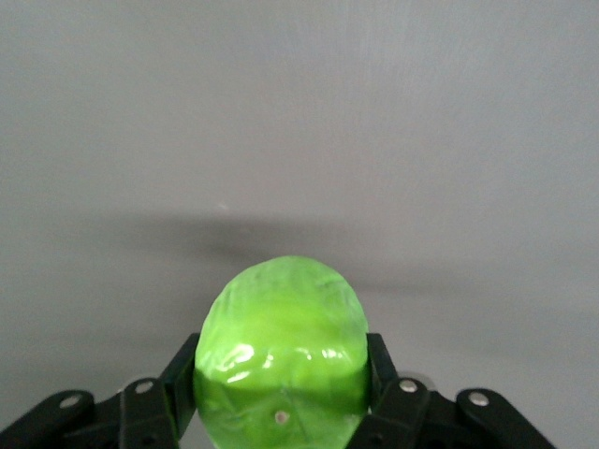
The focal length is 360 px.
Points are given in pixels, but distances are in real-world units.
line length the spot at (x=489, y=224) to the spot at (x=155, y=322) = 0.29 meters.
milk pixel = Not visible.
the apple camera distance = 0.12 meters.
